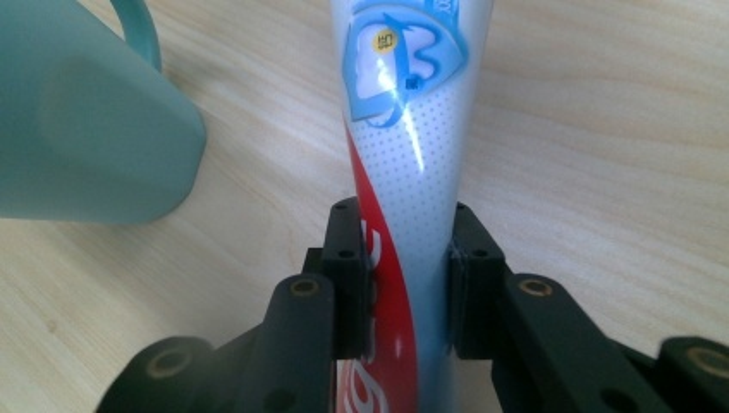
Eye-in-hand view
how much deeper in the frame is the mug at pixel 85,129 than point 453,85
Approx. 4.0cm
How much more distant from the viewpoint is point 189,231 than point 365,346?
Approx. 9.0cm
From the camera, how far is point 284,197?
Approx. 16.8cm
What depth would a depth sensor at the camera report for point 339,164?
Approx. 16.5cm
Which of point 540,59 or point 516,332 is the shorter distance from the camera?
Point 516,332
